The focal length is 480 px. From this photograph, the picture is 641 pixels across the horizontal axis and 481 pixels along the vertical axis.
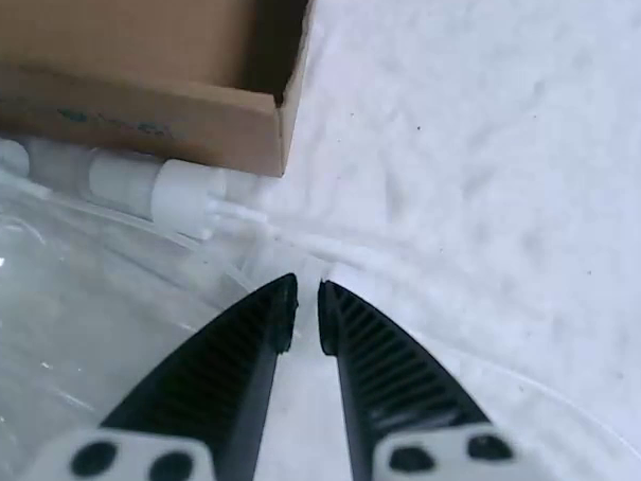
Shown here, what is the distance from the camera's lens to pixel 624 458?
158 millimetres

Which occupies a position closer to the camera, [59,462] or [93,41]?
[59,462]

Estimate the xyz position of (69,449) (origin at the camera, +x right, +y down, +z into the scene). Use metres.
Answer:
(-0.039, 0.032, 0.075)

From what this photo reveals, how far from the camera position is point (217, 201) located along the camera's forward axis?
167 mm

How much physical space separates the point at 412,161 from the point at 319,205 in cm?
3.9

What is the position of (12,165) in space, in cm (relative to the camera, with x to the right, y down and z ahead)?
(-10.3, -2.5, 16.3)

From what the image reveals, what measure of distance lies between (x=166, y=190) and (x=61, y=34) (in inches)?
3.26

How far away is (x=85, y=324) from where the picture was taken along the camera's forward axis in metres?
0.161

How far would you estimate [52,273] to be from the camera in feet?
0.539

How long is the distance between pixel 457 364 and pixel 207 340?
0.091m

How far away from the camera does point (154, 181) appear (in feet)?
0.517

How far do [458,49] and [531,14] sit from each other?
0.036 meters

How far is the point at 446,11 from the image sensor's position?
0.195 meters

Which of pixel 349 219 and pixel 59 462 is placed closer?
pixel 59 462

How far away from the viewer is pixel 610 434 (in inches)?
6.27

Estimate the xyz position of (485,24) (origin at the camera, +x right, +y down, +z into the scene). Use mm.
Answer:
(67, -88, 194)

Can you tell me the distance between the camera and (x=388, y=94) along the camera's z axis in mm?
186

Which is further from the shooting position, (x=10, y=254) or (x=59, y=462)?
(x=10, y=254)

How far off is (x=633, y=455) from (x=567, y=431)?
0.024 metres

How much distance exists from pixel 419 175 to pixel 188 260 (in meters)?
0.089

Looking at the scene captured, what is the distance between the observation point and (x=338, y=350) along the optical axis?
11.7 cm
